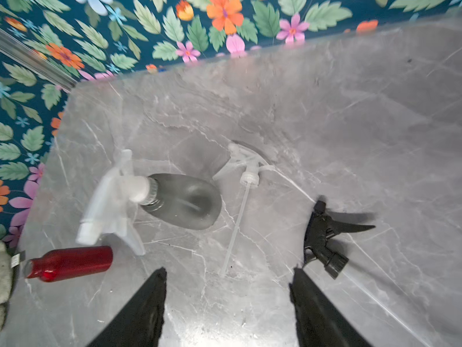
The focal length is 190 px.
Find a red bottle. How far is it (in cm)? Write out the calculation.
Position in the image: (67, 262)
Endpoints: (65, 248), (71, 278)
Size in pixels = √((71 − 65)² + (278 − 248)²) = 31 px
True size ≈ 5.1 cm
Distance from the camera = focal length × true size / size in pixels = 190 × 5.1 / 31 = 31.3 cm
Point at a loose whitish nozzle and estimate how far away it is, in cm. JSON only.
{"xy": [248, 172], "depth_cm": 33.0}
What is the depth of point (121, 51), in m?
0.49
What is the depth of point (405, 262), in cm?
24.4
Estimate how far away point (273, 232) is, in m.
0.31
